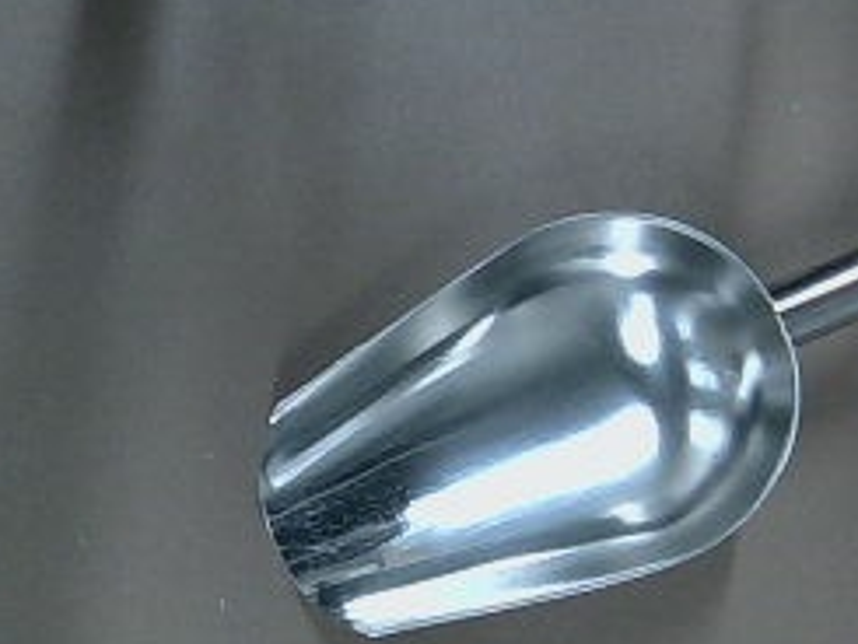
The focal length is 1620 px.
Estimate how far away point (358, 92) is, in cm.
48.0
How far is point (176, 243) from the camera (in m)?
0.475
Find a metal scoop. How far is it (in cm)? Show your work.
Position in the image: (579, 414)
Edges: (646, 218), (746, 521)
Size in pixels = √((746 − 646)² + (521 − 218)²) = 319 px
Real size ≈ 8.5 cm
Depth = focal length × real size ÷ size in pixels = 1620 × 8.5 ÷ 319 = 43.2 cm
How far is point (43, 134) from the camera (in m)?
0.478
